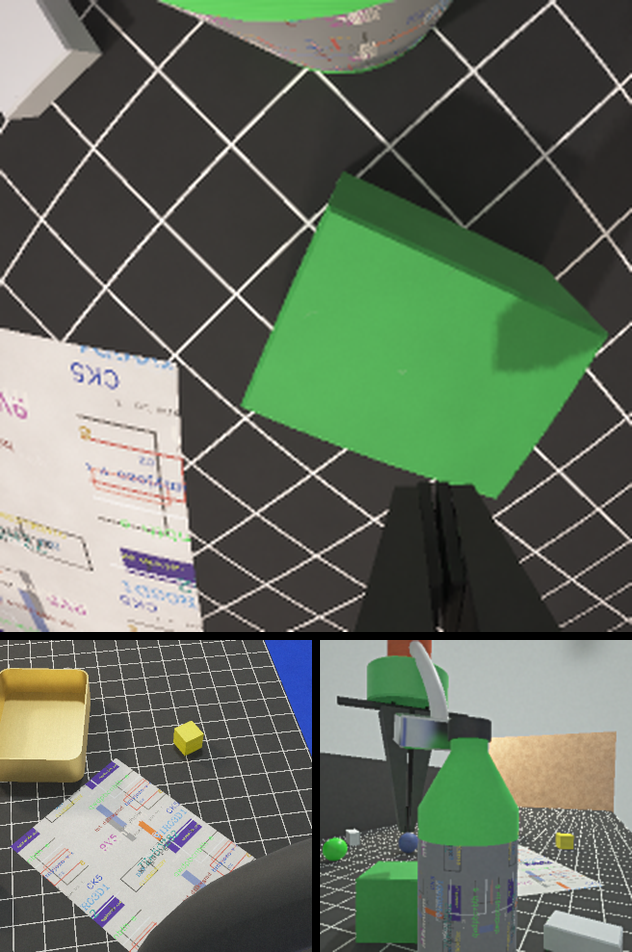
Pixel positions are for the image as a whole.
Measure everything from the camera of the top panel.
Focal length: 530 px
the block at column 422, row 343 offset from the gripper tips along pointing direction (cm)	3.8
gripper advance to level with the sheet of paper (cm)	10.0
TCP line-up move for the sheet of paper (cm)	18.0 left, 10.0 down
